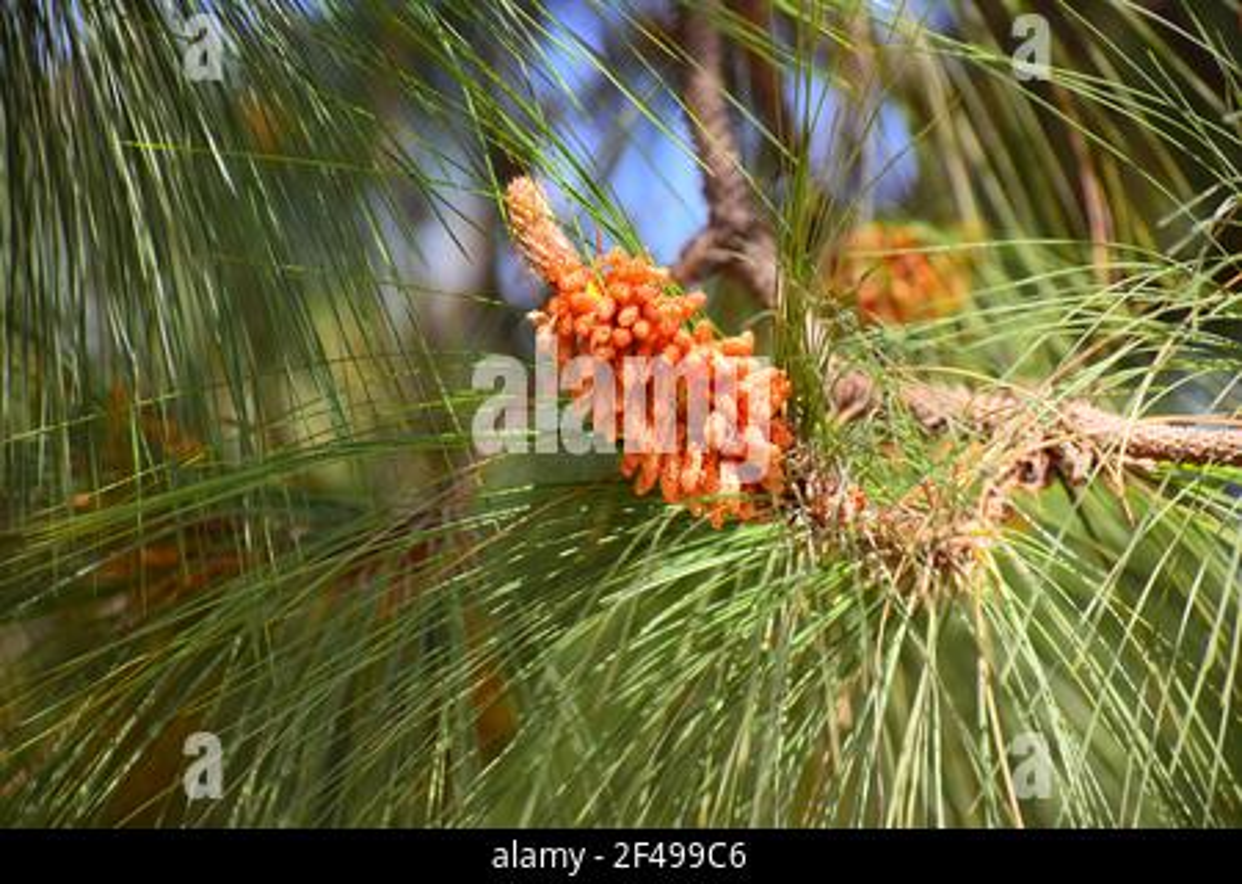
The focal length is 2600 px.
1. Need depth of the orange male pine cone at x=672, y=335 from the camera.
0.611 m
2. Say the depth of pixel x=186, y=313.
0.659 m
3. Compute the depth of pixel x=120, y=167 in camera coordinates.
0.653 m
